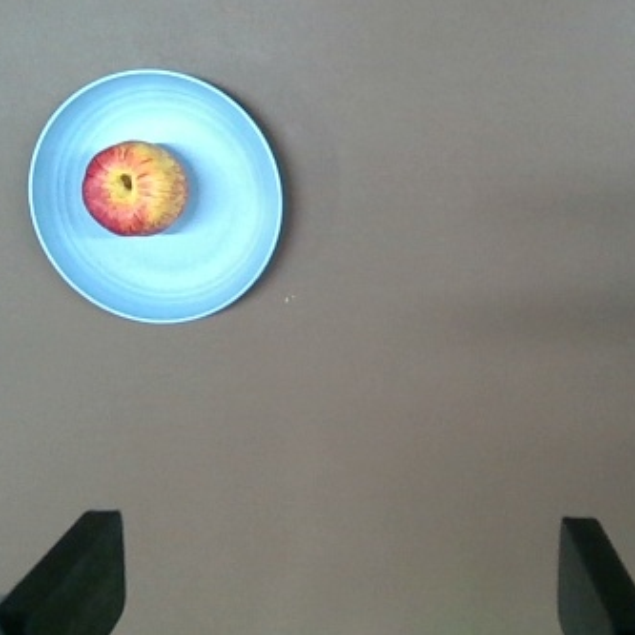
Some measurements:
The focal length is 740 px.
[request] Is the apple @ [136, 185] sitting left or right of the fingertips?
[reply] Left.
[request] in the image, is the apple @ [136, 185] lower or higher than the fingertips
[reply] Higher.
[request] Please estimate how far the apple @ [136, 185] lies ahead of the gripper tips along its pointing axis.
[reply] 381 millimeters.
